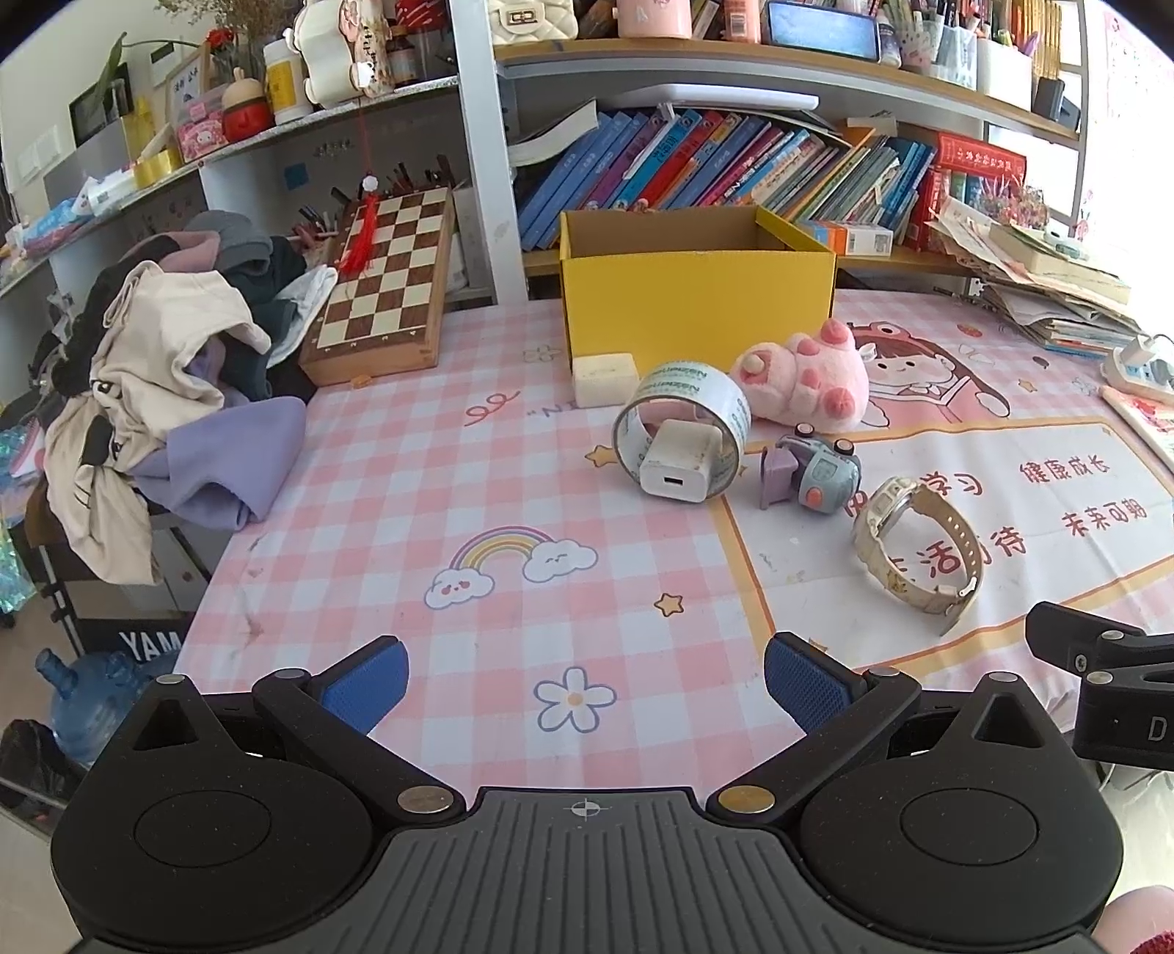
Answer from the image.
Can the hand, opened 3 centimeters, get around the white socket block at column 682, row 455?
no
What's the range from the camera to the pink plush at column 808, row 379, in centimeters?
roughly 35.9 centimeters
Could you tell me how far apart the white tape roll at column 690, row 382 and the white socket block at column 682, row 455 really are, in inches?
roughly 1.9 inches
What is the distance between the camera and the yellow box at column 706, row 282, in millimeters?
roughly 419 millimeters
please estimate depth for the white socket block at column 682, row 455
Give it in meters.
roughly 0.337 meters
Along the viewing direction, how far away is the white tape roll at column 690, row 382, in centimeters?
roughly 31.1 centimeters
